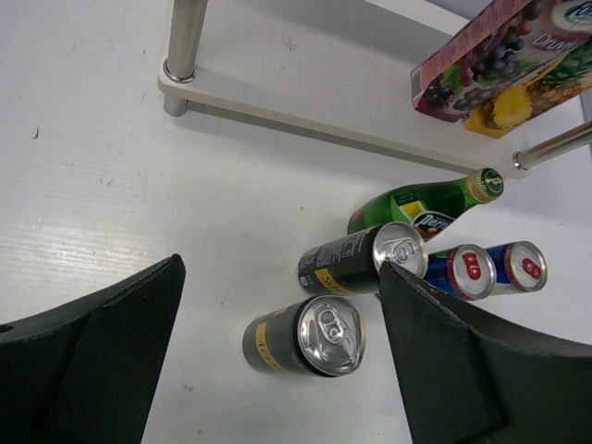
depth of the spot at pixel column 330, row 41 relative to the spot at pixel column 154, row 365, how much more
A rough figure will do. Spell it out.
Thirty centimetres.
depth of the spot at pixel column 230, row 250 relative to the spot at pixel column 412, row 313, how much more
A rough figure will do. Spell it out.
Twenty-eight centimetres.
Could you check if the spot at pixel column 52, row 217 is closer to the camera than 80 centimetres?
Yes.
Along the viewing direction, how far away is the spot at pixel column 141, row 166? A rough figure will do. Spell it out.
Thirty-seven centimetres.
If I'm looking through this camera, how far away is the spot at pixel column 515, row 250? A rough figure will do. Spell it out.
Thirty-six centimetres.
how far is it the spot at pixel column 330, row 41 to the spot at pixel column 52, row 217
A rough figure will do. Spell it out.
Thirty-five centimetres.
